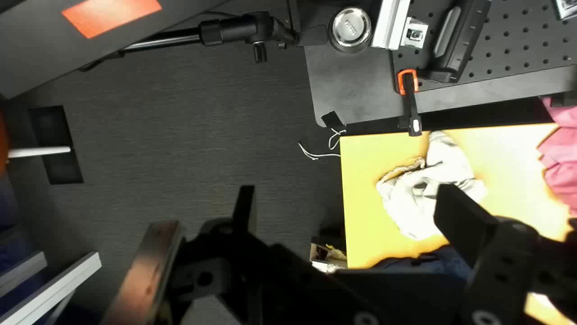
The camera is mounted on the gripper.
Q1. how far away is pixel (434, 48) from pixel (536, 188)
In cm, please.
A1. 42.2 centimeters

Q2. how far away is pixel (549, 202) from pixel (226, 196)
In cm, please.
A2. 136.7 centimeters

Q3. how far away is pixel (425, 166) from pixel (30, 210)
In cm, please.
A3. 229.8 centimeters

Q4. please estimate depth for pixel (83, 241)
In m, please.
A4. 2.018 meters

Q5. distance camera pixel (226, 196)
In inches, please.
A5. 69.0 inches

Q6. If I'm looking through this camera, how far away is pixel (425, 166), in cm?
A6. 75.7 centimeters

